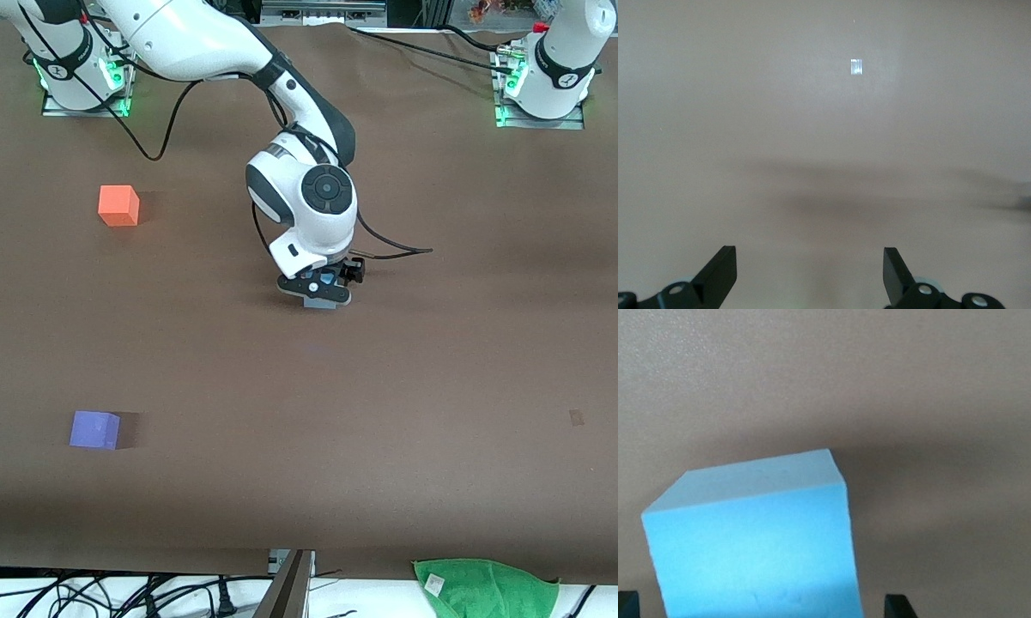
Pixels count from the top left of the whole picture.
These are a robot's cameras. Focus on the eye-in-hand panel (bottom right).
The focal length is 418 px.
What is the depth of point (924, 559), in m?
0.19
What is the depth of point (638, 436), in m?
0.18
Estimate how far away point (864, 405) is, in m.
0.18
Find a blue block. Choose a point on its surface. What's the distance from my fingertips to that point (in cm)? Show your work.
Where the fingertips would meet: pixel (765, 602), depth ≈ 16.4 cm
Blue block: pixel (758, 569), depth ≈ 11.9 cm
Forward = object depth - fingertip depth = 11.9 - 16.4 = -4.5 cm
Right of the fingertips ≈ 0.1 cm
Down from the fingertips ≈ -2.6 cm
Total distance = √(forward² + right² + down²) = √((-4.5)² + 0.1² + (-2.6)²) = 5.2 cm
